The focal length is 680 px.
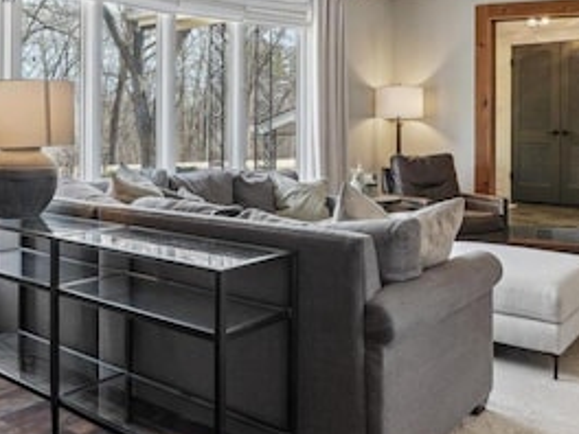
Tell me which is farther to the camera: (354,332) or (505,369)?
(505,369)

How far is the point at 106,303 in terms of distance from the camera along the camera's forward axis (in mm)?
2302

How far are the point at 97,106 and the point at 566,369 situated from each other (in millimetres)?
2953

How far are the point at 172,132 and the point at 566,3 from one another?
3.69 metres

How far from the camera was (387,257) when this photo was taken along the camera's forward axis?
86.3 inches

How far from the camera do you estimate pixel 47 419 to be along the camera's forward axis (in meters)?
2.71

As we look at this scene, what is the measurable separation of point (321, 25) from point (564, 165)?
157 inches

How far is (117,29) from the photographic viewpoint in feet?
14.2

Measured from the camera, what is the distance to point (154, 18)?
457cm

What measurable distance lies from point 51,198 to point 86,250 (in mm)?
274

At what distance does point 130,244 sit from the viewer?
238 centimetres

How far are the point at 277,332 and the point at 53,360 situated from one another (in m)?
0.80

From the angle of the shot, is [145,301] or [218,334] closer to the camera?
[218,334]

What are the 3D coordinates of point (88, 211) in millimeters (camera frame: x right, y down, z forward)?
(-844, -32, 2856)

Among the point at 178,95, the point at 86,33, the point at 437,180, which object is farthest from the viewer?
the point at 437,180

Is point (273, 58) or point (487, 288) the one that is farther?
point (273, 58)

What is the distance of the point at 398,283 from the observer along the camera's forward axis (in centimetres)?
220

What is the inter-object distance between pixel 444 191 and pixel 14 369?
395 cm

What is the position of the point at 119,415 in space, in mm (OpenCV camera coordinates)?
(-634, 723, 2634)

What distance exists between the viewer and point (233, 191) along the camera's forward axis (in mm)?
4310

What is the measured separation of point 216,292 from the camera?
6.16ft

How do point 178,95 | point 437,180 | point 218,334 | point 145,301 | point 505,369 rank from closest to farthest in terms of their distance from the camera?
1. point 218,334
2. point 145,301
3. point 505,369
4. point 178,95
5. point 437,180

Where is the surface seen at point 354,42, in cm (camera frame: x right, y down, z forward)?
(61, -164, 619)
